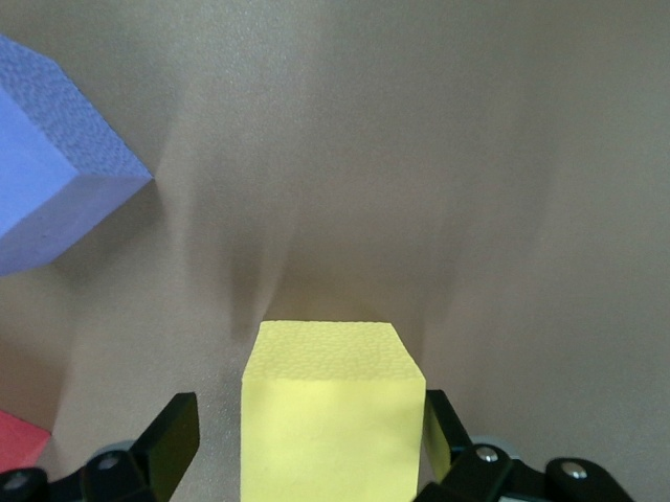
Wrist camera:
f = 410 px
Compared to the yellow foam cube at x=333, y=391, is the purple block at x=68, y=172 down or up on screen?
Up

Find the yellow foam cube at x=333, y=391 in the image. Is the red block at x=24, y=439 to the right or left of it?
Left

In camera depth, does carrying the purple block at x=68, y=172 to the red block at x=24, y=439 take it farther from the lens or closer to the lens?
Farther

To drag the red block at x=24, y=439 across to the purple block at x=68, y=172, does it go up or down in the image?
Up

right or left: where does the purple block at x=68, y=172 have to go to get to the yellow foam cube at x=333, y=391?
Right

